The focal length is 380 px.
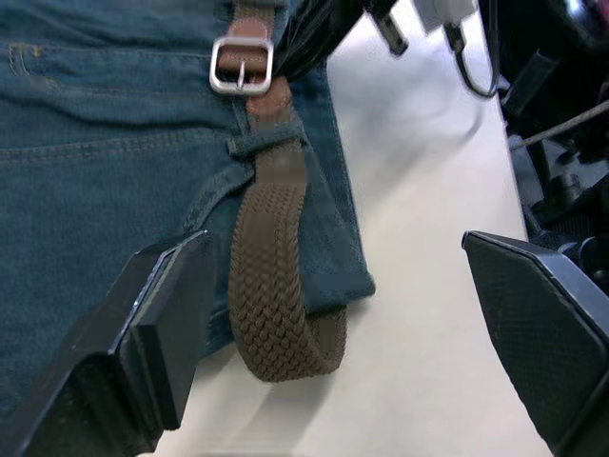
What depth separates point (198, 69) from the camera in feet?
0.842

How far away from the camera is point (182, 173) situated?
0.226 metres

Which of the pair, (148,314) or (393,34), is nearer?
(148,314)

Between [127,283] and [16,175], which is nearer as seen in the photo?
[127,283]

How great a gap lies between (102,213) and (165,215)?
0.033 metres

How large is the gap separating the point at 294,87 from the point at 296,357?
195mm

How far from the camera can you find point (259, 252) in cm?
15.9

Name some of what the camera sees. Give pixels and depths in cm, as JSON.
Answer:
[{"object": "slack bend", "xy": [284, 324], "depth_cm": 14.5}]

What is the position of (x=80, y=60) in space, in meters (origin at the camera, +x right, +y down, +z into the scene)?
(-0.148, -0.111, 0.249)

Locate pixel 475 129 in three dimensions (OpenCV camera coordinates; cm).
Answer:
(14.3, -8.0, 30.9)

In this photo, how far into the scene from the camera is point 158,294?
6.4 cm

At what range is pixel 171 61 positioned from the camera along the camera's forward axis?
0.845ft

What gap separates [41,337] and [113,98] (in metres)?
0.149

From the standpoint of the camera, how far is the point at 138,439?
0.067 meters

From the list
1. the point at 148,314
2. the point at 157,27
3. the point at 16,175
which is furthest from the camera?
the point at 157,27

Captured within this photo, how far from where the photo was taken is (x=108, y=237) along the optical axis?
0.659 feet

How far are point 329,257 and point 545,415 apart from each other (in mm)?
133

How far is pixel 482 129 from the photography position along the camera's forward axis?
0.310m
